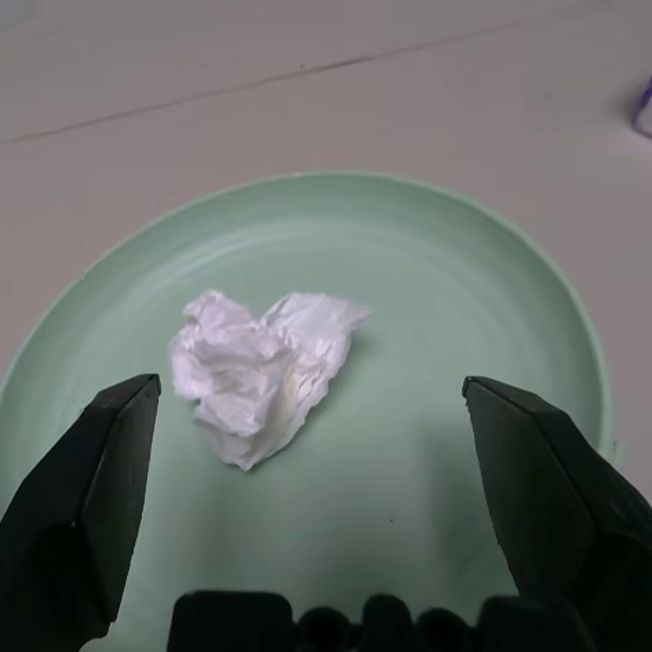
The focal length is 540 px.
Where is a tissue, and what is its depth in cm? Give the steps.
Location: (252, 372)
Endpoints: (188, 325), (322, 399)
Size in pixels = sqrt((322 - 188)^2 + (399 - 325)^2) = 153 px
Real size: about 4.8 cm
Distance from the camera = focal length * real size / size in pixels = 540 * 4.8 / 153 = 16.9 cm
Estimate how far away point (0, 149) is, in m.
0.380
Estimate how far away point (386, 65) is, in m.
0.342
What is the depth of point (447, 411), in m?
0.168
